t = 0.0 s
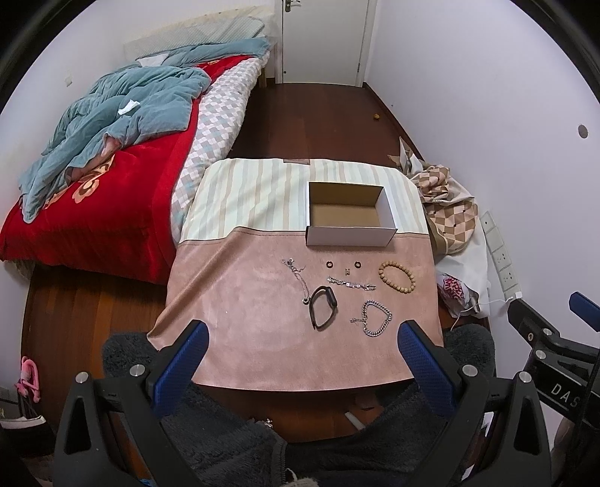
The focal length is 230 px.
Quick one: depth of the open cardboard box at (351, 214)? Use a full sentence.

From the viewpoint of this photo, the open cardboard box at (351, 214) is 51.8 cm away.

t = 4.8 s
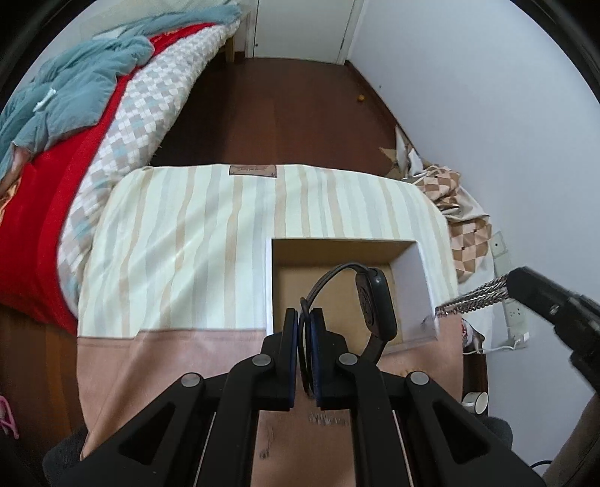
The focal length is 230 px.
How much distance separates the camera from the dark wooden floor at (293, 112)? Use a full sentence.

The image puts the dark wooden floor at (293, 112) at a depth of 113.3 cm.

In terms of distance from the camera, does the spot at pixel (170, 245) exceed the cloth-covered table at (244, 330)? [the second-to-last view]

yes

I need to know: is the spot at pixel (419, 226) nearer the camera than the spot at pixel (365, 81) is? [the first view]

yes

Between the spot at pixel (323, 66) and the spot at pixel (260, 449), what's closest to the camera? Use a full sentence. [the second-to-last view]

Comparing the spot at pixel (323, 66) with the spot at pixel (260, 449), the nearer to the camera is the spot at pixel (260, 449).

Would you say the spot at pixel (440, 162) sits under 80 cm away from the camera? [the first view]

no

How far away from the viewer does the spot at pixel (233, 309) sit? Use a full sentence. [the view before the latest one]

In camera coordinates, the spot at pixel (233, 309) has a depth of 40.4 cm.

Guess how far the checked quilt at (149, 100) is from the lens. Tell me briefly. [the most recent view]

The depth of the checked quilt at (149, 100) is 37.2 cm.

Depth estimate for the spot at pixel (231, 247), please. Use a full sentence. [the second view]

In camera coordinates, the spot at pixel (231, 247) has a depth of 27.3 cm.

